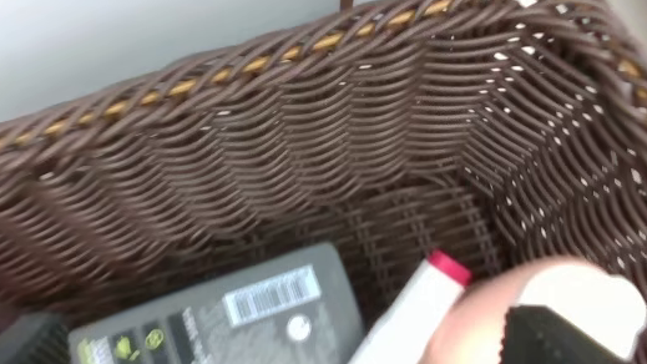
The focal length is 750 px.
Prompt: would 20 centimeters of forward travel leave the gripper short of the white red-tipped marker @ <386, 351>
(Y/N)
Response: N

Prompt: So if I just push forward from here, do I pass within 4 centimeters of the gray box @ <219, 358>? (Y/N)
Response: N

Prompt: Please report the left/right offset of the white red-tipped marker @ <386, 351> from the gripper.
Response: right 36 millimeters

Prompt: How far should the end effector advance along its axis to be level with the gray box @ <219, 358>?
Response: 105 millimeters

